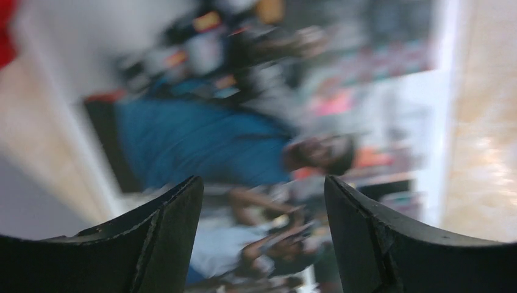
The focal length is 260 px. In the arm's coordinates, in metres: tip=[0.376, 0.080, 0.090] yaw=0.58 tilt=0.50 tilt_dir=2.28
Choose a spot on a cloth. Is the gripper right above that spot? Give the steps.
Cloth: at (185, 137)
Where the gripper would land: (268, 139)
Gap right in the image ≈ -0.068 m
Gap up in the image ≈ 0.000 m
Image right, in the arm's axes = (cos(yaw), sin(yaw)) = (cos(0.58), sin(0.58)) = (0.836, 0.548)
Image up, in the arm's axes = (-sin(yaw), cos(yaw)) = (-0.548, 0.836)
Move = gap right * image right + gap up * image up = -0.068 * (0.836, 0.548) + 0.000 * (-0.548, 0.836) = (-0.057, -0.037) m
Target = tip + move = (0.376, 0.080) + (-0.057, -0.037) = (0.319, 0.043) m
Distance to move = sqrt((-0.057)^2 + (-0.037)^2) = 0.068 m
Lined up (within 0.02 m)? 0.068 >= 0.02, so no
